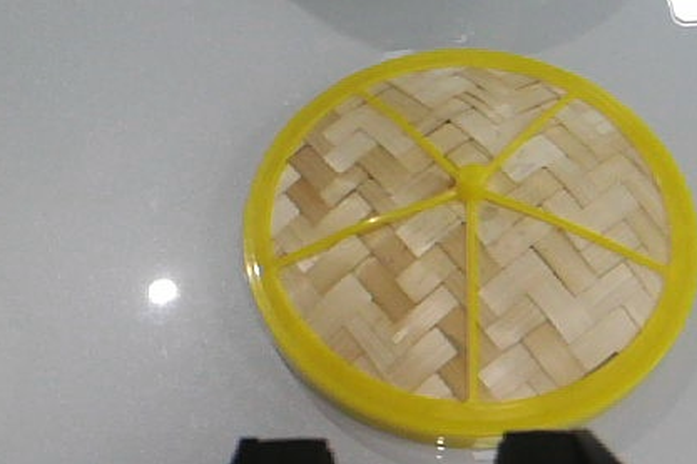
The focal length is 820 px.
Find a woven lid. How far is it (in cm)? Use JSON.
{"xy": [472, 229], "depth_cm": 37.3}
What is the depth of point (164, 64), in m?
0.476
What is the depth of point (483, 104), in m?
0.421
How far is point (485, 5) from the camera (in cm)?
50.0
